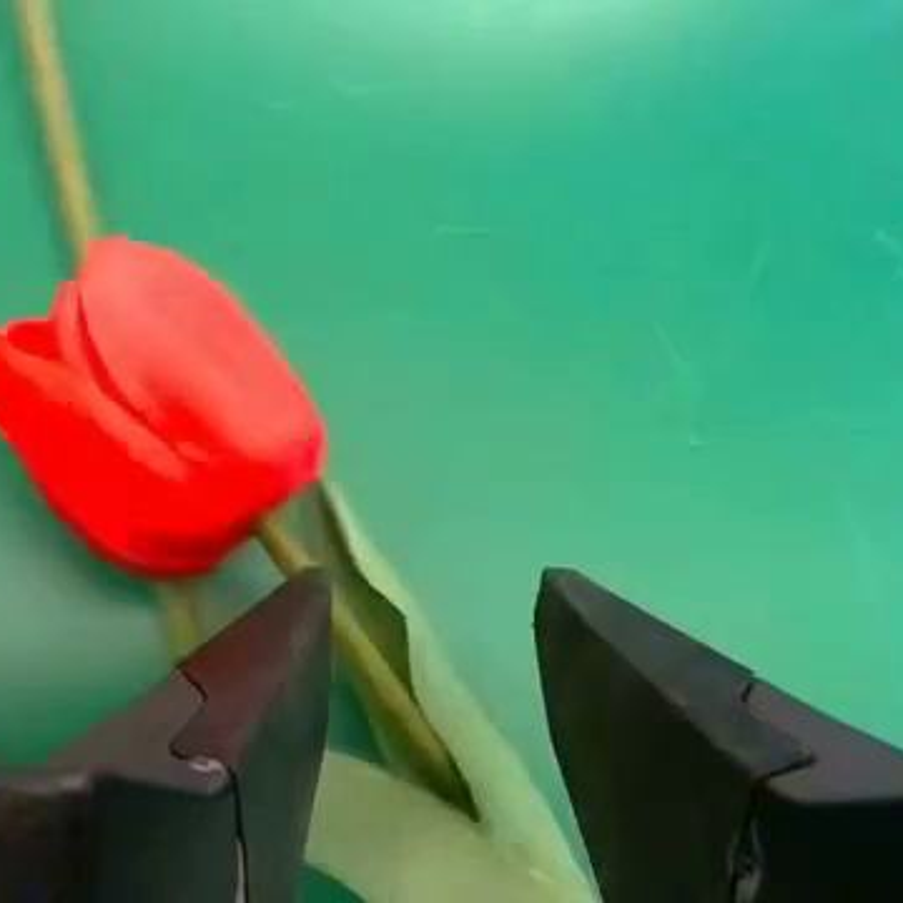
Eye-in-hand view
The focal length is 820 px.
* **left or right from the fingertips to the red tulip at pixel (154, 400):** Left
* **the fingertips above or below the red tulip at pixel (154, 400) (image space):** Below
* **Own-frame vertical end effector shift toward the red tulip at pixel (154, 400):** Up
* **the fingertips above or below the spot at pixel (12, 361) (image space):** Below
